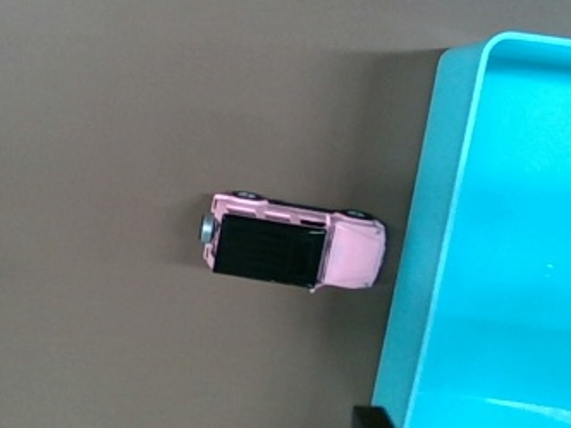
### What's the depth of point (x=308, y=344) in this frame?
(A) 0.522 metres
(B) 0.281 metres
(A) 0.522 metres

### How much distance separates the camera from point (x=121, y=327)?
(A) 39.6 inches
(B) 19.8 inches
(B) 19.8 inches

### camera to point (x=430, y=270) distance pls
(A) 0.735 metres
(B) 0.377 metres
(B) 0.377 metres

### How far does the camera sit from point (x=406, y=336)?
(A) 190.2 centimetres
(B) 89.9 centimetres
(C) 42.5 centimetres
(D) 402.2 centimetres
(C) 42.5 centimetres

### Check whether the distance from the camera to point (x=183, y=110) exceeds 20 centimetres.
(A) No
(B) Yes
(B) Yes

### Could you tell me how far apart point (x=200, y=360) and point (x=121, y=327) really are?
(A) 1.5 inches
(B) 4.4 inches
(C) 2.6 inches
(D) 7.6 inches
(C) 2.6 inches

